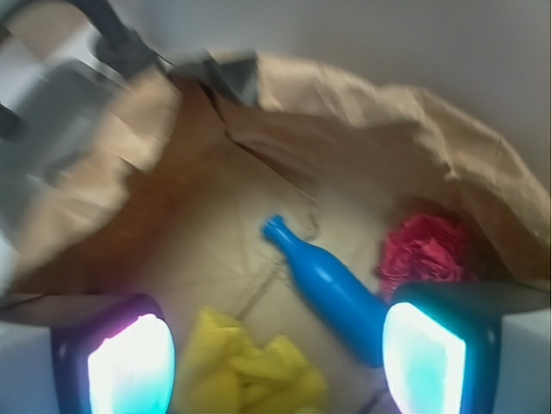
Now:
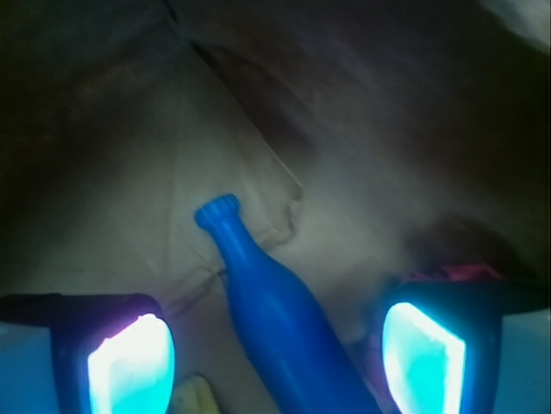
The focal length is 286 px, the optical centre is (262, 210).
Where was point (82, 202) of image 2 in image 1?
[187, 242]
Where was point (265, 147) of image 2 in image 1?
[288, 186]
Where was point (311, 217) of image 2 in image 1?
[325, 220]
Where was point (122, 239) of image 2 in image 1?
[216, 258]
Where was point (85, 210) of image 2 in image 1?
[190, 246]
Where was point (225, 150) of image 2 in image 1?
[266, 194]
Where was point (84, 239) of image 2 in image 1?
[192, 263]
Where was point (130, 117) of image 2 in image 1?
[208, 188]
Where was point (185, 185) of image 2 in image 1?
[247, 218]
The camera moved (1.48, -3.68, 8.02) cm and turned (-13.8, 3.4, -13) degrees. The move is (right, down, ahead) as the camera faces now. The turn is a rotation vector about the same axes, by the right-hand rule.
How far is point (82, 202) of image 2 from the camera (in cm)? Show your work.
Match in image 1: (187, 242)
Lens distortion: too large to triangulate
Estimated depth ≈ 12.3 cm
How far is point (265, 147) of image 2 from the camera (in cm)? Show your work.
Match in image 1: (288, 186)
Lens distortion: small
Without the rotation = (288, 186) rotated by (13.8, -3.4, 13) degrees = (285, 120)
Disparity in y = 120 − 147 = -27 px
Pixels from centre = 120 − 210 = -90 px
Depth = (focal length × move down − pixels from centre × move ahead) / disparity = (286 × (-3.68) − (-90) × 8.02) / (-27) = (-1052.48 − (-721.8)) / (-27) = -330.68 / (-27) = 12.2 cm
